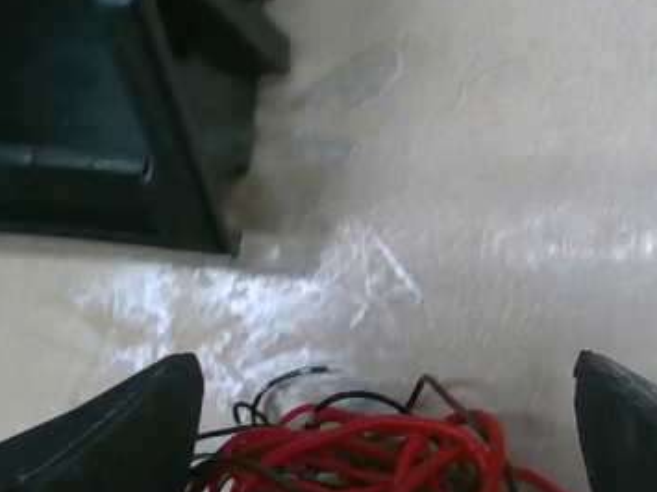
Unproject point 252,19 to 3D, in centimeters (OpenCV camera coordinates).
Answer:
(-1.8, -5.4, 18.1)

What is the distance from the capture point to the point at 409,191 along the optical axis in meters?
0.190

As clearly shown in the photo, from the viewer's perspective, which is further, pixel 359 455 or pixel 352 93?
pixel 352 93

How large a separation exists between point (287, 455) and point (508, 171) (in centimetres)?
9.0

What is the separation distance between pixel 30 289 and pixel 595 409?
0.165 meters

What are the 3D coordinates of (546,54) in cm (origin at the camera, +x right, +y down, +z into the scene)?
(5.6, -4.9, 18.3)

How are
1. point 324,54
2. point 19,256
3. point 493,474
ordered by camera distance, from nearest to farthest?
point 493,474
point 324,54
point 19,256

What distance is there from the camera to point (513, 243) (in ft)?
0.592

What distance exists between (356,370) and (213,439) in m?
0.044

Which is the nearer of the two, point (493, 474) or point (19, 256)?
point (493, 474)

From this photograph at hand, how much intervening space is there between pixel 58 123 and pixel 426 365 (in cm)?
12.9

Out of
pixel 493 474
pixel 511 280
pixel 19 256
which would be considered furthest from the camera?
pixel 19 256

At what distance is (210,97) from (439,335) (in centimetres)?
8.0

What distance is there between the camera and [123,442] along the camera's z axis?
10.4 centimetres

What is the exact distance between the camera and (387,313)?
0.188 meters

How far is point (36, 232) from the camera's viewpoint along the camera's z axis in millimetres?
198

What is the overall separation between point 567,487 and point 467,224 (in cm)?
6.9

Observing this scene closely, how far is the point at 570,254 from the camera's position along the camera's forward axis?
0.176m

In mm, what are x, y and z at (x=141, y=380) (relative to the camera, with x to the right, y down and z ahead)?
(-32, 23, 128)

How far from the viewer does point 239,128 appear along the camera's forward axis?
0.194 m

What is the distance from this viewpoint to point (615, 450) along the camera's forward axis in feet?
0.371

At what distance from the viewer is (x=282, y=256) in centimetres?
19.8

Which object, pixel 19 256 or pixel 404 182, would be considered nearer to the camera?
pixel 404 182
